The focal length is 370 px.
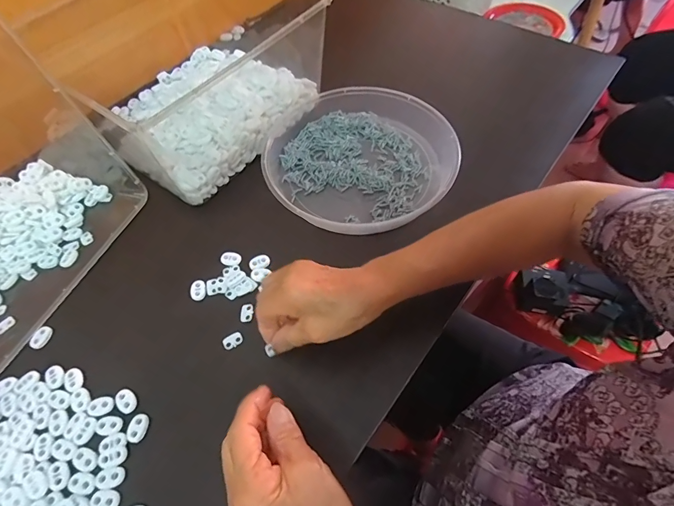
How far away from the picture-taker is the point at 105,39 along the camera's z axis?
1.848 feet

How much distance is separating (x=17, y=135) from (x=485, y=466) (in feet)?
2.300

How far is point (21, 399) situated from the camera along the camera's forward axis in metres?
0.346

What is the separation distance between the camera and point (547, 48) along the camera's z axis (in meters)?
0.637

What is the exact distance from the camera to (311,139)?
515 mm

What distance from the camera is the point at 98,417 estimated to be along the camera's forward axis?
335mm

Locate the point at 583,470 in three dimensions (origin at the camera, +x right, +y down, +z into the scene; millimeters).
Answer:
(160, 141, 243)

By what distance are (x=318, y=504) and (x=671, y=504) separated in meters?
0.182

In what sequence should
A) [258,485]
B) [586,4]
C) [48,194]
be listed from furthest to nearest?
[586,4]
[48,194]
[258,485]

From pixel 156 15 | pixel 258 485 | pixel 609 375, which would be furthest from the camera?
pixel 156 15

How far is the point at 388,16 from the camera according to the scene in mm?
792

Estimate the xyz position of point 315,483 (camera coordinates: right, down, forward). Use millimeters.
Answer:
(-14, 146, 236)

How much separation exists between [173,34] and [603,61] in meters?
0.713

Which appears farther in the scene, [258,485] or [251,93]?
[251,93]

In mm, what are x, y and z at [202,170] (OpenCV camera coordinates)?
(-162, -98, 449)

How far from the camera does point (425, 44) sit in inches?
31.07

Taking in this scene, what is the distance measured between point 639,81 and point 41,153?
1.371m

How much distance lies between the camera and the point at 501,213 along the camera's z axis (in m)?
0.337

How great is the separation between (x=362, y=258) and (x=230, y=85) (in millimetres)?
300

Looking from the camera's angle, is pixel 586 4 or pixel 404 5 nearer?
pixel 404 5

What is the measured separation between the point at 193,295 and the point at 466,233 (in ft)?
0.922

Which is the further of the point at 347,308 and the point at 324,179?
the point at 324,179

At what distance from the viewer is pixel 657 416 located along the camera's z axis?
0.743 ft
